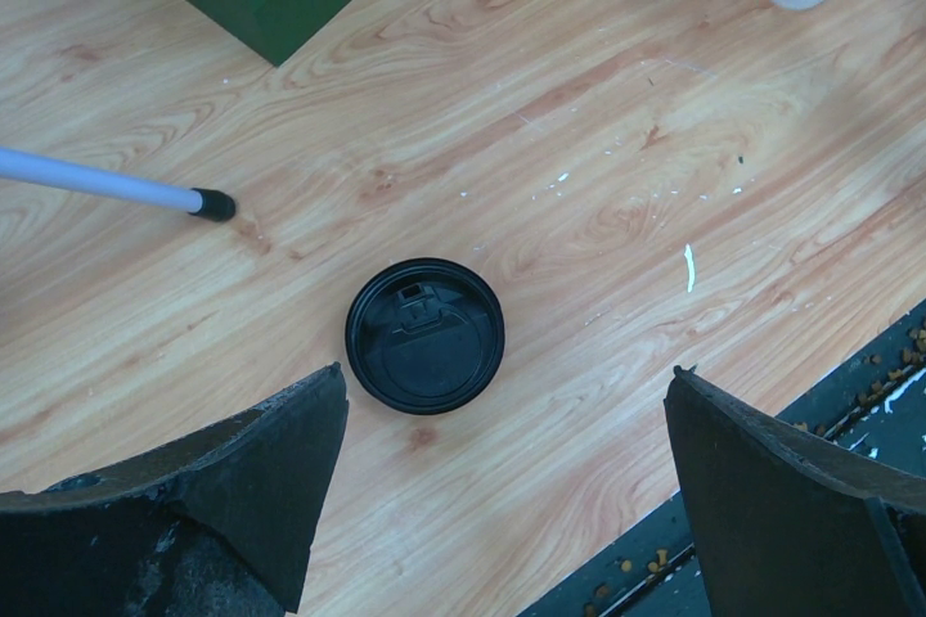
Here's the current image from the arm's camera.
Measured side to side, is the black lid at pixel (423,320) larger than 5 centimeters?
yes
